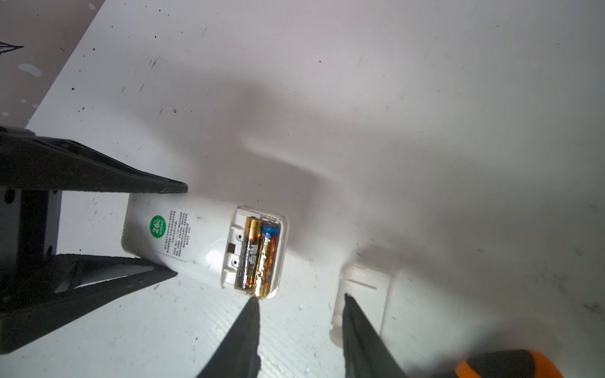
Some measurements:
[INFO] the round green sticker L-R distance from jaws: left: 9.9 centimeters
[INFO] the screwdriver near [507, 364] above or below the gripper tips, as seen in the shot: below
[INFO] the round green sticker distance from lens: 14.9 centimeters
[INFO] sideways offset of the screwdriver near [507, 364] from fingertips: right: 12.2 centimeters
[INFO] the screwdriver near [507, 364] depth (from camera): 12.4 centimeters
